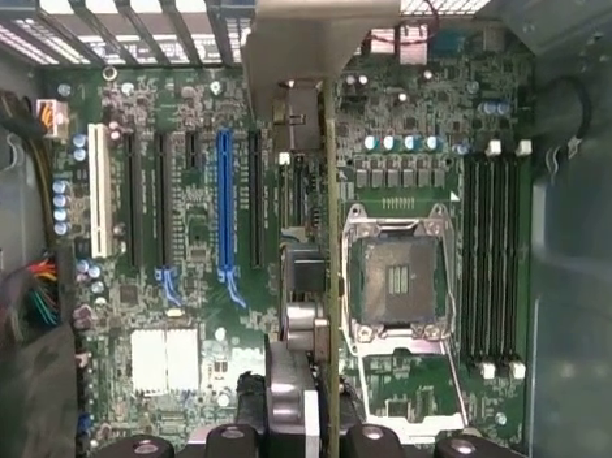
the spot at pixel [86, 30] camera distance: 25.7 cm
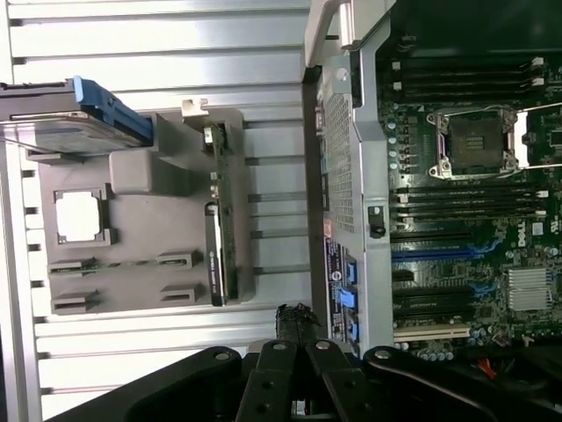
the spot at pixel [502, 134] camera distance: 36.1 cm
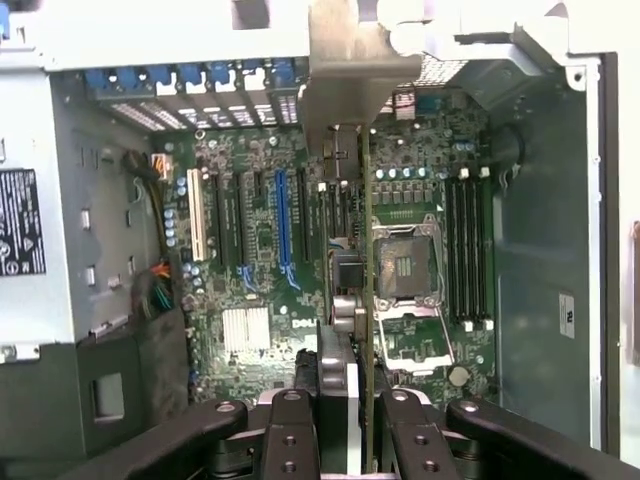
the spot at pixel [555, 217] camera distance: 28.3 cm
